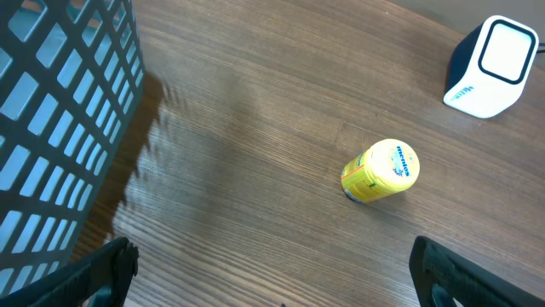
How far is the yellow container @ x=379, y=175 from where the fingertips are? 218 mm.
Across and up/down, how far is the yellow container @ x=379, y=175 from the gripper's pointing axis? Right by 110 mm and down by 72 mm.
